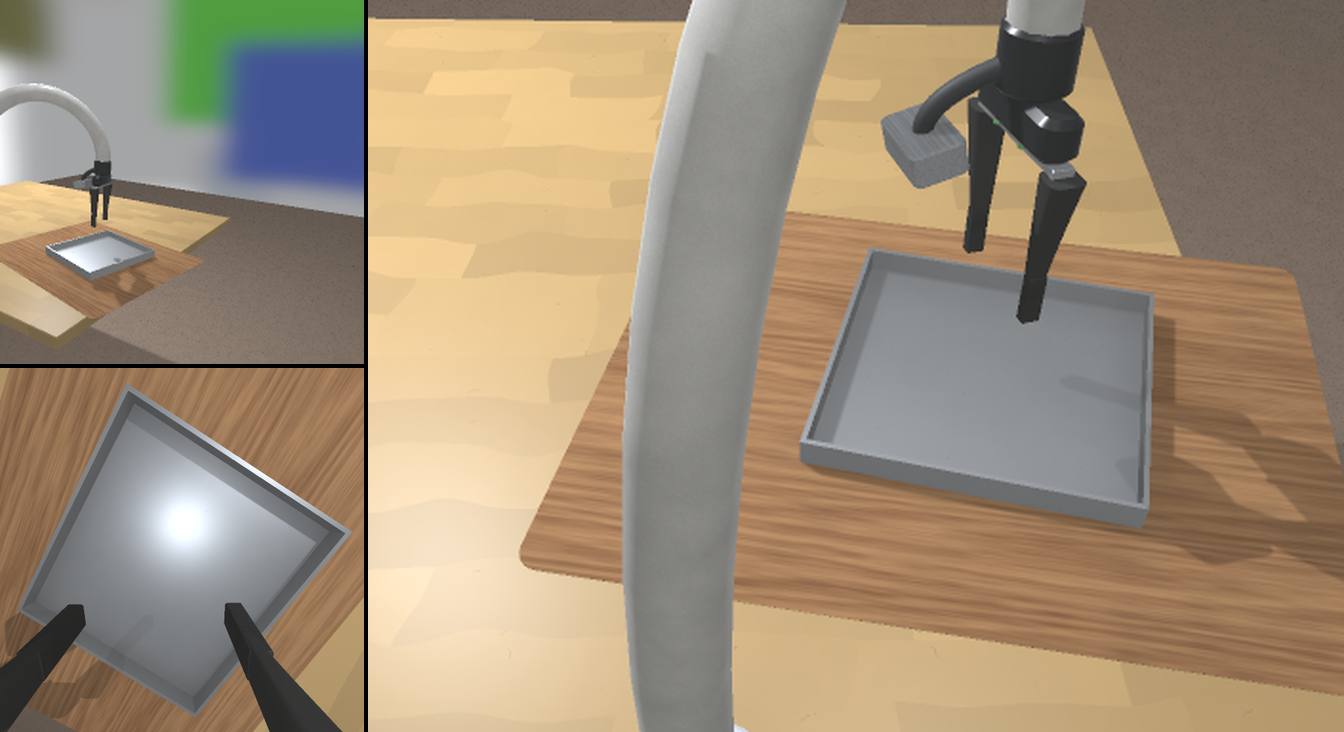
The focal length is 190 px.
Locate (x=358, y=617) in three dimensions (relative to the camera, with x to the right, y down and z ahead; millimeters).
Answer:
(184, 71, 213)

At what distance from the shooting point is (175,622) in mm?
218

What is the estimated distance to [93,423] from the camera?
18.5cm

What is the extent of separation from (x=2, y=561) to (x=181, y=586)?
20.9cm

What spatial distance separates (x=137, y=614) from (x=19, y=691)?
6.22 inches

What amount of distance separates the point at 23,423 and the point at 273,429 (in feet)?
0.798

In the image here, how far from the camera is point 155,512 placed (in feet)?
0.644

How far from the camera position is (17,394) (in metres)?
0.182

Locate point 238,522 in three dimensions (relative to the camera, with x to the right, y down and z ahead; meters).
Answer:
(0.056, -0.027, 0.195)

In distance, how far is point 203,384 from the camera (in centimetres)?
17.7

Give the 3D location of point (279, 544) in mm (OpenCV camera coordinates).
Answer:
(96, -5, 198)

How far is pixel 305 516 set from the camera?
193 mm

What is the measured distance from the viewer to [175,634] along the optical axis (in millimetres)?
221

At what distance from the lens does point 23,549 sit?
0.693 ft

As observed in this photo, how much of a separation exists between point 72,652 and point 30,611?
0.242ft

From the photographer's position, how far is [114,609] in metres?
0.217
